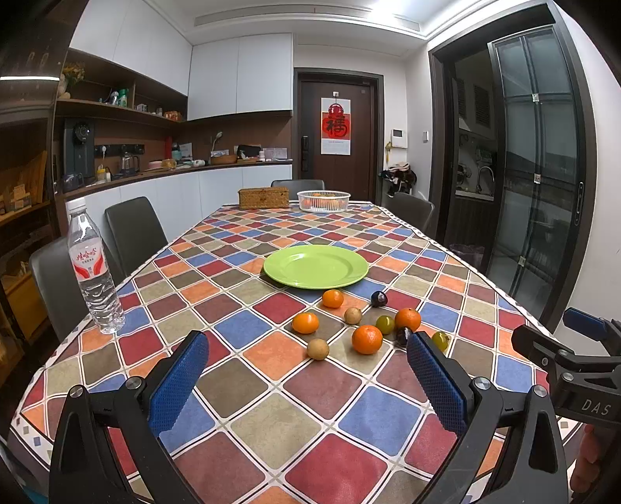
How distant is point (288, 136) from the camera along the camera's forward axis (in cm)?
225.3

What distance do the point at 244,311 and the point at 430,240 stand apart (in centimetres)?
64.7

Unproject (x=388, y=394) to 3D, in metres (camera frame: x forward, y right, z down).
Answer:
(0.222, 0.087, 0.157)

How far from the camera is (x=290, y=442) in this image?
0.171 meters

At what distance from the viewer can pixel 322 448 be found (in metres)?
0.164

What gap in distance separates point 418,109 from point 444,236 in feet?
4.319

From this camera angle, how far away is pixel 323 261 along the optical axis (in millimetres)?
558

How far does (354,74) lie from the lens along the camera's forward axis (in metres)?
2.049

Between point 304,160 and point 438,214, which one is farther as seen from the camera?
point 304,160

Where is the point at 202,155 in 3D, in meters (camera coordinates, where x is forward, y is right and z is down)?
(2.223, -1.135, -1.033)

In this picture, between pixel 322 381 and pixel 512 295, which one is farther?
pixel 512 295

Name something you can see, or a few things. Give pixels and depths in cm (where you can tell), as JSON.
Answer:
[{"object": "wicker box", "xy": [263, 197], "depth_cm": 117.1}, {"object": "water bottle", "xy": [93, 268]}, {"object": "bare green plate", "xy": [315, 267], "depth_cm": 52.8}]

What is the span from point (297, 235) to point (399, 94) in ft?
8.019

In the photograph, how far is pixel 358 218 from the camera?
1009 mm

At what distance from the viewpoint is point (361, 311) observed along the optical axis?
34.6 cm

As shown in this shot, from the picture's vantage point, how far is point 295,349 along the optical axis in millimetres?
296

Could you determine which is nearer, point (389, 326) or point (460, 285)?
point (389, 326)

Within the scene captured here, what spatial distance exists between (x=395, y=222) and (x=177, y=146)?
2351 millimetres
